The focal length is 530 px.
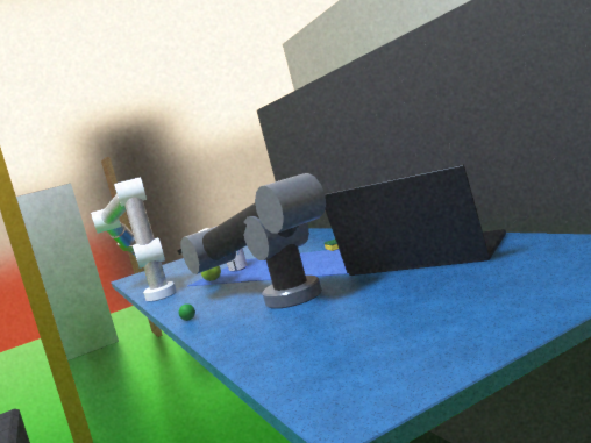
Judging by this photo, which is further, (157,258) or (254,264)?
(254,264)

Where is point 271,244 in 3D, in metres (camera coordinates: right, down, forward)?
(-0.054, 0.052, 1.189)

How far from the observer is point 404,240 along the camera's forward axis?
123.2 centimetres

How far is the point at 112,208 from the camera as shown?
174.2cm

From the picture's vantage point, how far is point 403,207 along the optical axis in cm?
120.2

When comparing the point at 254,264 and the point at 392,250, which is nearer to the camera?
the point at 392,250

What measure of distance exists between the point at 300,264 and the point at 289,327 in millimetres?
210

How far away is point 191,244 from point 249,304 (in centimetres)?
23.0

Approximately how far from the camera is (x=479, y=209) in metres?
1.513

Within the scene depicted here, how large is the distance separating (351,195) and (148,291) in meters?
0.774

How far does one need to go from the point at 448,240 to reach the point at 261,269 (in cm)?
70.0

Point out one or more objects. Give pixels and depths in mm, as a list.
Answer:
- laptop (410, 223): 1209 mm

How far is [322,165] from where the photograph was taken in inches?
86.65

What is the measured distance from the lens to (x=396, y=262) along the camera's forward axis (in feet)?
4.147

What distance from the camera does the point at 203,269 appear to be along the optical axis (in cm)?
142.2

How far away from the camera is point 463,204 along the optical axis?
1136 millimetres

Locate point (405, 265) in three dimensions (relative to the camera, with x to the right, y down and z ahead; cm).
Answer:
(25.6, 10.3, 125.7)
